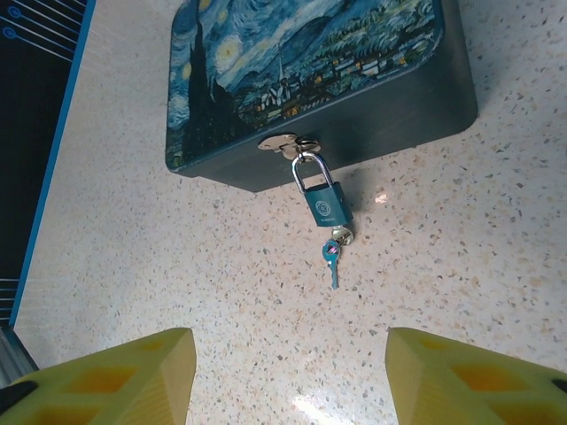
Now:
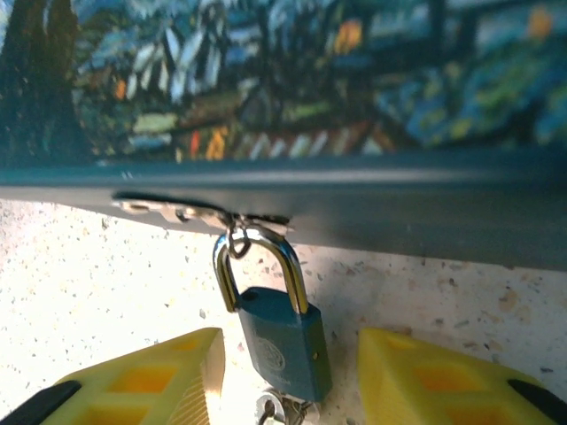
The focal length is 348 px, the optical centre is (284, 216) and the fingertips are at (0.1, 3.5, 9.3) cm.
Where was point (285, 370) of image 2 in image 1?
[331, 213]
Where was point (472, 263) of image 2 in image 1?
[401, 150]
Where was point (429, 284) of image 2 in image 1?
[386, 166]
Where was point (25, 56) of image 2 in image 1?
[207, 111]
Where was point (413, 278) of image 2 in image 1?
[379, 166]
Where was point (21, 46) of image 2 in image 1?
[202, 109]
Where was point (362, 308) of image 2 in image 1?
[362, 188]
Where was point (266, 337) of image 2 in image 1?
[319, 200]
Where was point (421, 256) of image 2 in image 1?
[380, 156]
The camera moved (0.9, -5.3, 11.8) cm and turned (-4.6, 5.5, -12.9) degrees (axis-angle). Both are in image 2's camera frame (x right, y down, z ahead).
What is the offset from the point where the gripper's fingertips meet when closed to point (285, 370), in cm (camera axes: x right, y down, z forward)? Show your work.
Match in image 1: (331, 213)
Lens distortion: small
Without the rotation = (331, 213) rotated by (4.6, -5.5, 12.9) degrees = (300, 192)
Parallax in y = 192 - 370 = -178 px
Pixels from centre = 192 - 216 = -24 px
Depth = (focal length * move down - pixels from centre * move ahead) / parallax = (348 * (-5.3) - (-24) * 11.8) / (-178) = (-1844.4 - (-283.2)) / (-178) = -1561.2 / (-178) = 8.8 cm
Right of the camera = (x - centre x) * depth / focal length = (285 - 284) * 8.8 / 348 = 0.0 cm
Down from the camera = (y - centre y) * depth / focal length = (370 - 216) * 8.8 / 348 = 3.9 cm
From the fingertips = (right, down, depth) - fingertips = (0.0, 3.9, 8.8) - (0.1, 3.5, 9.3) = (-0.1, 0.4, -0.5) cm
Is that point where the fingertips would close? yes
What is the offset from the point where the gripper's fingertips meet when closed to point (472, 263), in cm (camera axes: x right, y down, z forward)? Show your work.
Match in image 1: (401, 150)
Lens distortion: small
Without the rotation = (401, 150) rotated by (4.6, -5.5, 12.9) degrees = (381, 147)
Parallax in y = 147 - 263 = -116 px
Pixels from centre = 147 - 216 = -69 px
Depth = (focal length * move down - pixels from centre * move ahead) / parallax = (348 * (-5.3) - (-69) * 11.8) / (-116) = (-1844.4 - (-814.2)) / (-116) = -1030.2 / (-116) = 8.9 cm
Right of the camera = (x - centre x) * depth / focal length = (472 - 284) * 8.9 / 348 = 4.8 cm
Down from the camera = (y - centre y) * depth / focal length = (263 - 216) * 8.9 / 348 = 1.2 cm
From the fingertips = (right, down, depth) - fingertips = (4.8, 1.2, 8.9) - (0.1, 3.5, 9.3) = (4.7, -2.3, -0.4) cm
Is that point where the fingertips would close? no
